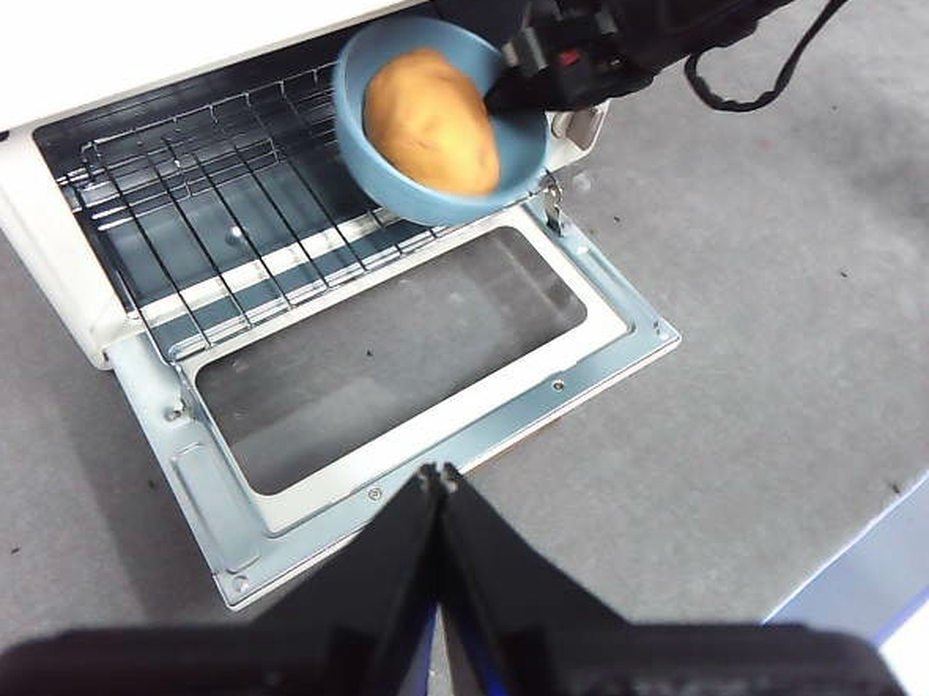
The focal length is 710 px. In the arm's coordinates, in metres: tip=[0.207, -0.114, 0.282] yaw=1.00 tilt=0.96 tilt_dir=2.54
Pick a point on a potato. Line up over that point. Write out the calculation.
Potato: pixel (432, 118)
Where the gripper would land: below the image
Offset right in the image ≈ 0.003 m
Offset up in the image ≈ 0.277 m
Image right, in the arm's axes = (cos(yaw), sin(yaw)) = (cos(1.00), sin(1.00)) = (0.540, 0.841)
Image up, in the arm's axes = (-sin(yaw), cos(yaw)) = (-0.841, 0.540)
Move = offset right · image right + offset up · image up = 0.003 · (0.540, 0.841) + 0.277 · (-0.841, 0.540) = (-0.231, 0.152) m
New position = tip + move = (0.207, -0.114) + (-0.231, 0.152) = (-0.024, 0.038) m
Length of the move = √((-0.231)² + 0.152²) = 0.277 m
Lined up already (within 0.02 m)? 0.277 ≥ 0.02, so no
